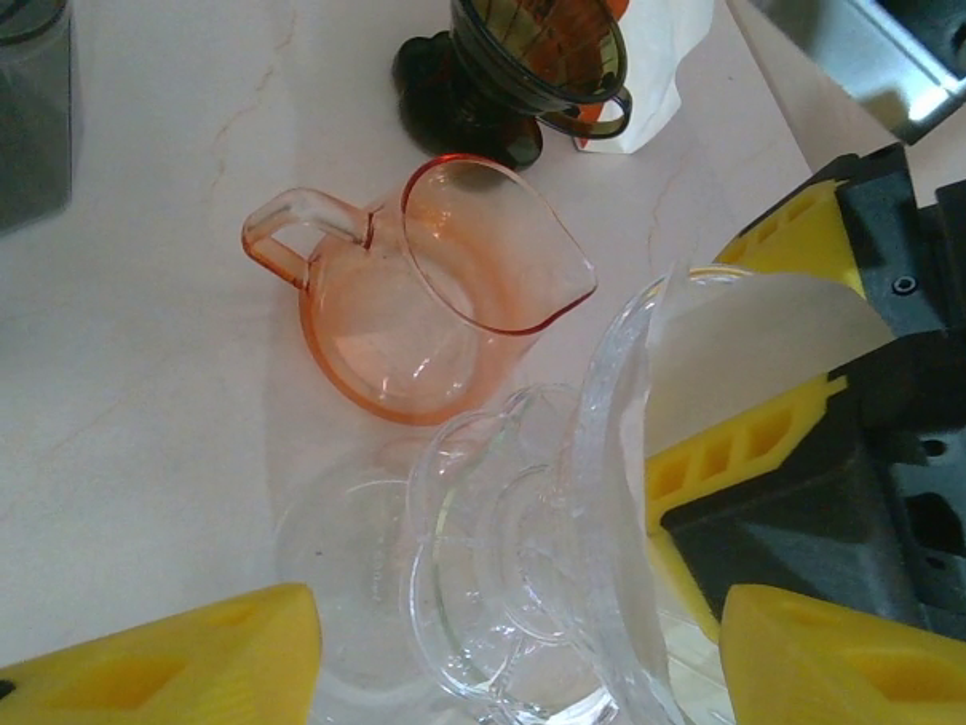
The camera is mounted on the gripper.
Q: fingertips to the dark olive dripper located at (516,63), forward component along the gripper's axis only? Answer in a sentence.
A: Counting only the direction the gripper points, the dark olive dripper located at (516,63) is ahead of the jaw tips by 0.248 meters.
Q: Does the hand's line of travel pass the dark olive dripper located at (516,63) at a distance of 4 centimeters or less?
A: no
